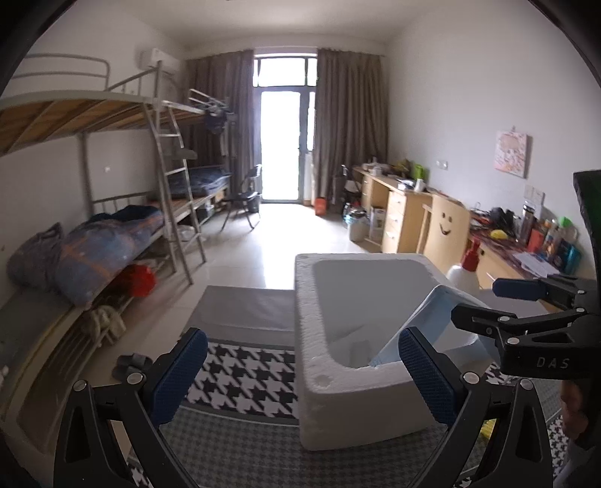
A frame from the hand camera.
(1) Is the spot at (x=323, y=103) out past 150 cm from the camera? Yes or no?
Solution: Yes
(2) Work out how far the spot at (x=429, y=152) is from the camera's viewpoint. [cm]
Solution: 200.1 cm
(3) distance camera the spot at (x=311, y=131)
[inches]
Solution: 126.8 in
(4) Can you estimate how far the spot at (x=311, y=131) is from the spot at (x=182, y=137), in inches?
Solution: 83.0 in
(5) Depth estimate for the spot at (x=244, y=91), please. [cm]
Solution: 273.0 cm
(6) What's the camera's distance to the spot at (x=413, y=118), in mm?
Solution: 2204 mm
